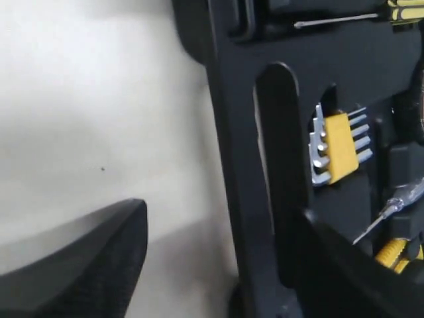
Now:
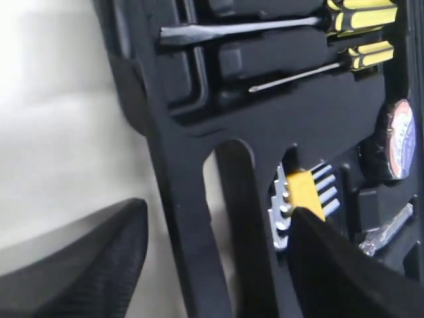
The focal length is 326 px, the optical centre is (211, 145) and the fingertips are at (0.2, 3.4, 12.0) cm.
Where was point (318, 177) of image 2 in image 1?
[353, 124]
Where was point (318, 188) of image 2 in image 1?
[354, 134]
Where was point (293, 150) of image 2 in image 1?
[333, 89]
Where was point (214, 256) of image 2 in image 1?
[258, 165]
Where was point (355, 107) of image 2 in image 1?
[392, 58]
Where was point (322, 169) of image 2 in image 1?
[357, 117]
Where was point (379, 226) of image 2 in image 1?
[408, 183]
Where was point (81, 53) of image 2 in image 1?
out of view
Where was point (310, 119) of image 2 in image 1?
[350, 62]
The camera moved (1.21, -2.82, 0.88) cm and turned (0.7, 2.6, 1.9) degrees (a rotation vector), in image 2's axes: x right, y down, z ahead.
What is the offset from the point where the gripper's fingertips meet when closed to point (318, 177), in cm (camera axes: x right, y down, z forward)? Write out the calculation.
In image 1: (353, 124)
Lens distortion: small
Corrected for the turn = (353, 124) rotated by (-0.7, -2.6, -1.9) degrees = (335, 124)
Disparity in y = 124 - 177 = -53 px
Pixels from centre = 124 - 145 = -21 px
Depth = (focal length × move down - pixels from centre × move ahead) / disparity = (326 × (-2.82) - (-21) × 0.88) / (-53) = (-919.32 - (-18.48)) / (-53) = -900.84 / (-53) = 17.0 cm
Right of the camera = (x - centre x) × depth / focal length = (318 - 211) × 17.0 / 326 = 5.6 cm
Down from the camera = (y - centre y) × depth / focal length = (177 - 145) × 17.0 / 326 = 1.7 cm
From the fingertips = (right, down, depth) - fingertips = (5.6, 1.7, 17.0) - (0.2, 3.4, 12.0) = (5.4, -1.7, 5.0) cm
Between the fingers? no
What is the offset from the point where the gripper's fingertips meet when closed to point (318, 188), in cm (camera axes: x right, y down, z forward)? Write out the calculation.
In image 1: (354, 134)
Lens distortion: small
Corrected for the turn = (354, 134) rotated by (-0.7, -2.6, -1.9) degrees = (336, 134)
Disparity in y = 134 - 188 = -54 px
Pixels from centre = 134 - 145 = -11 px
Depth = (focal length × move down - pixels from centre × move ahead) / disparity = (326 × (-2.82) - (-11) × 0.88) / (-54) = (-919.32 - (-9.68)) / (-54) = -909.64 / (-54) = 16.8 cm
Right of the camera = (x - centre x) × depth / focal length = (318 - 211) × 16.8 / 326 = 5.5 cm
Down from the camera = (y - centre y) × depth / focal length = (188 - 145) × 16.8 / 326 = 2.2 cm
From the fingertips = (right, down, depth) - fingertips = (5.5, 2.2, 16.8) - (0.2, 3.4, 12.0) = (5.3, -1.2, 4.8) cm
Between the fingers? no
